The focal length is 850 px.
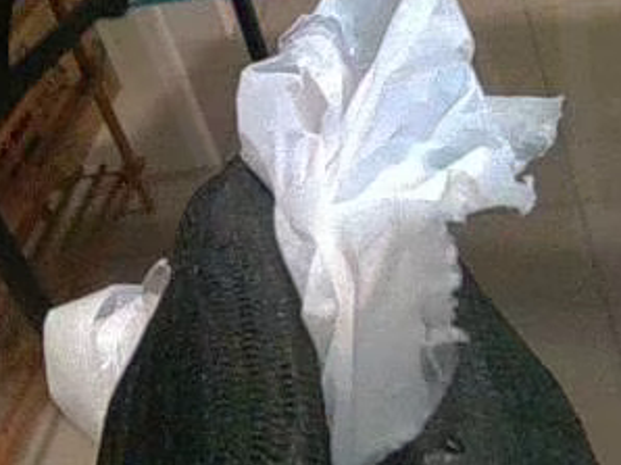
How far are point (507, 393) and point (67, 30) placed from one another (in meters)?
0.89

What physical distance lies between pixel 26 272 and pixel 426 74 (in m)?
0.83

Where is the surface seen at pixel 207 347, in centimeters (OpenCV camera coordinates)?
(-0.8, 0.9, 6.4)

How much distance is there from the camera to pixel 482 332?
0.07 meters

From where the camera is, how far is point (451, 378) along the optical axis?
66 mm

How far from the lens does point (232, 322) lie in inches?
2.57

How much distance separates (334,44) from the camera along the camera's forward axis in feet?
0.28

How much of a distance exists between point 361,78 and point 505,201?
0.78 inches

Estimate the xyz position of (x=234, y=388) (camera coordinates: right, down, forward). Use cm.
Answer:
(-0.6, 1.1, 6.2)

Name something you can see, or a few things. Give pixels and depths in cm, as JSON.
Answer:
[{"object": "crumpled white tissue", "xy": [380, 197], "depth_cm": 7.1}]

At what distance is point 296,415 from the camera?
2.40 inches

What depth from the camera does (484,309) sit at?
71mm

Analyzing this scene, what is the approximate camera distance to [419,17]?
0.283 ft

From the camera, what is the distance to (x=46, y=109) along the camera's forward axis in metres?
1.19
